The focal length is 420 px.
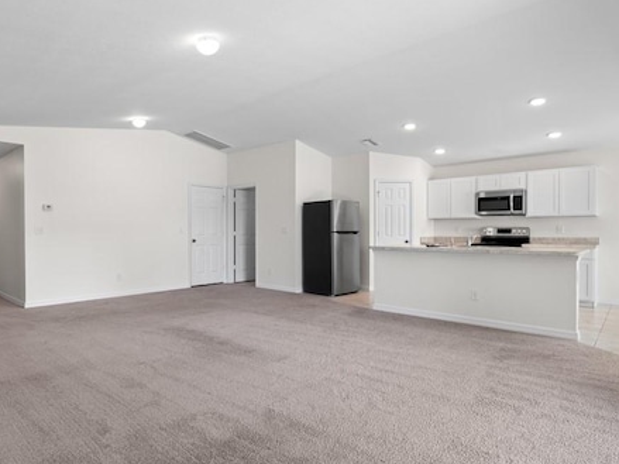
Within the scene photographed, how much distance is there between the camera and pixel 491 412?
8.60ft

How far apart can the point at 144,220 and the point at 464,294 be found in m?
5.14

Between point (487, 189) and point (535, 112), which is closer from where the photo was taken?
point (535, 112)

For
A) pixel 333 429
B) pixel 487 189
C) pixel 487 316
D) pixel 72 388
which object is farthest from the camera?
pixel 487 189

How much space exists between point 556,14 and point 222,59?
9.09 ft

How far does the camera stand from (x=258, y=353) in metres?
3.75

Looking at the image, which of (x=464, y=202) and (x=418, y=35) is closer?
(x=418, y=35)

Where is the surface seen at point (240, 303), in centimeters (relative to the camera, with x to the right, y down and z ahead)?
(-104, 107, 616)

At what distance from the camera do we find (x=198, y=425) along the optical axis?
2.35 metres

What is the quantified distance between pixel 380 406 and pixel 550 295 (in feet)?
9.09

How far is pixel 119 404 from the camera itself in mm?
2608

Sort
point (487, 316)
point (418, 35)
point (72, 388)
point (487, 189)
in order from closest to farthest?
point (72, 388)
point (418, 35)
point (487, 316)
point (487, 189)

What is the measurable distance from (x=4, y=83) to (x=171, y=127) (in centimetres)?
281

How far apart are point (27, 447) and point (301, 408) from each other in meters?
1.50

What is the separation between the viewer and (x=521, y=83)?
457cm

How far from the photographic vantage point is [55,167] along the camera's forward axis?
6.02 meters

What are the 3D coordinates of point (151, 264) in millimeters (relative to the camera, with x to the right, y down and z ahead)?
(-2761, 570, 7145)

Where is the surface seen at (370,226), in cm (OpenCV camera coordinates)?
(104, -9, 746)

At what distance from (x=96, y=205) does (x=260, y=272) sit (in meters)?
3.08

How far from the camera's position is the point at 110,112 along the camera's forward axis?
5422 millimetres

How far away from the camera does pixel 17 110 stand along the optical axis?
4930 millimetres

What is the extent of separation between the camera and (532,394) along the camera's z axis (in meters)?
2.92

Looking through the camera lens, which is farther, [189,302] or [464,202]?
[464,202]
